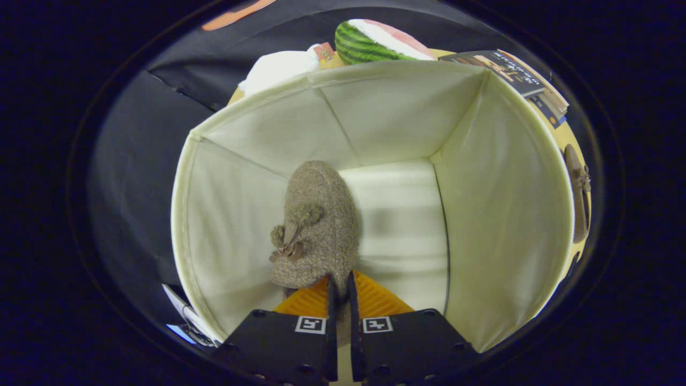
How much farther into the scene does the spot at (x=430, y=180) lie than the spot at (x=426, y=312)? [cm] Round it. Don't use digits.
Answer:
Thirteen centimetres
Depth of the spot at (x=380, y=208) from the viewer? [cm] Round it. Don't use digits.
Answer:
Nineteen centimetres
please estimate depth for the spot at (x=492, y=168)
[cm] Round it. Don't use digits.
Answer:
Nine centimetres
